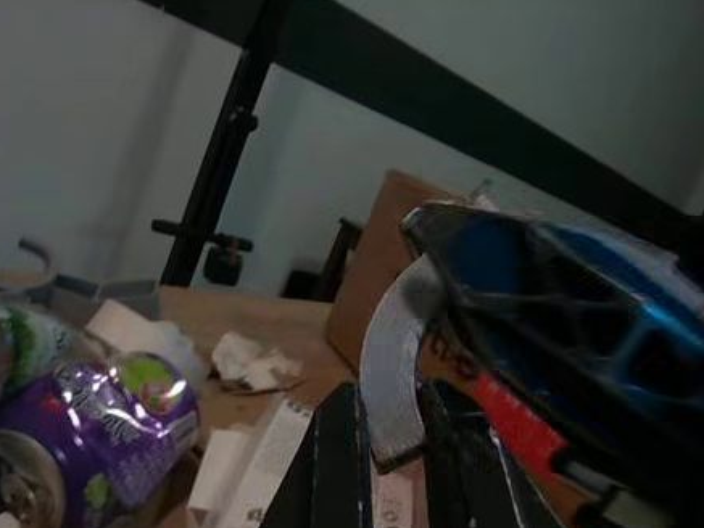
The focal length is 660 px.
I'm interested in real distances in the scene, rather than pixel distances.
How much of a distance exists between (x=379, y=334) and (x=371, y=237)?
1.643 feet

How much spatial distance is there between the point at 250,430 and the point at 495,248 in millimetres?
266

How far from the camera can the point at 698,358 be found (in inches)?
3.82

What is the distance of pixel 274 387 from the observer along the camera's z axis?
455mm

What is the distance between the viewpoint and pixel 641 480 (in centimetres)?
10.4

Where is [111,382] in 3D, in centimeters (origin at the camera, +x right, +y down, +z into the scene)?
(-10.7, 5.3, 28.5)

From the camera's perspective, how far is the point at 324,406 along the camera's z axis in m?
0.095

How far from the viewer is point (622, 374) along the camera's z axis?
10.1 centimetres

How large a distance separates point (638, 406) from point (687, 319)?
0.015 meters

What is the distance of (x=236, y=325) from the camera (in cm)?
55.8

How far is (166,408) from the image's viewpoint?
0.296m

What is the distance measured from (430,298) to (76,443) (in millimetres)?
192

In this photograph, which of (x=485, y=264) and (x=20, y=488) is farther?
(x=20, y=488)

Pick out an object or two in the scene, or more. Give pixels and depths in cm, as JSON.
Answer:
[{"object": "grey strip", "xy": [395, 364], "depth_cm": 10.4}, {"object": "purple can", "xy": [91, 451], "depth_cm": 24.8}]

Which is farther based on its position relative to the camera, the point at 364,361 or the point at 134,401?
the point at 134,401

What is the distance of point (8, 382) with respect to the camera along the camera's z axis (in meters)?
0.247

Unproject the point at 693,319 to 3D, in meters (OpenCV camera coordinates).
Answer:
(0.052, 0.009, 0.101)

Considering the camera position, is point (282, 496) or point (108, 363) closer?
point (282, 496)
